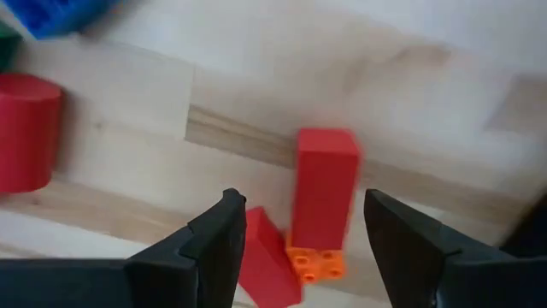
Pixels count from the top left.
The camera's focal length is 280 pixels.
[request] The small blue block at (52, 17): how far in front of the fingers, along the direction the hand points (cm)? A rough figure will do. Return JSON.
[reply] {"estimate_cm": 3}
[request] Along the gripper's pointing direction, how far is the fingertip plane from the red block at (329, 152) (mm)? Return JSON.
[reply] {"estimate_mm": 26}
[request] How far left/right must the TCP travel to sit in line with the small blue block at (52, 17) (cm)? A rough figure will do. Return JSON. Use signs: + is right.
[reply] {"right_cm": -11}
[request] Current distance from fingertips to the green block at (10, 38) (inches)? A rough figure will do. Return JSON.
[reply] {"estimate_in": 7}
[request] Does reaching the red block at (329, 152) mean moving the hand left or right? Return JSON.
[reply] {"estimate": "right"}
